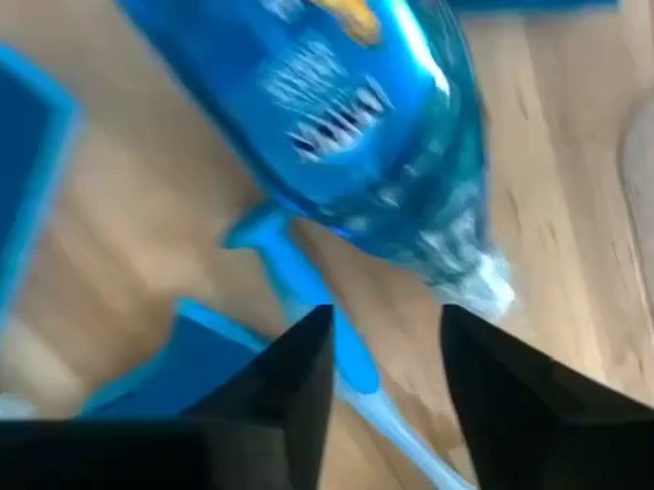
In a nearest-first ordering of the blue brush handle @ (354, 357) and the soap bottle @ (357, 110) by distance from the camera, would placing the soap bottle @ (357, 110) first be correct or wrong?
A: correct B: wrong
A
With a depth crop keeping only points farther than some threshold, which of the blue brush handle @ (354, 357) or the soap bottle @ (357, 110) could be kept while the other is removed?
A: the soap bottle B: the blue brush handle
B
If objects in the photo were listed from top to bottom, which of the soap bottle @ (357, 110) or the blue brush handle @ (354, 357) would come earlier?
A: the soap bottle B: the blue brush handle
A
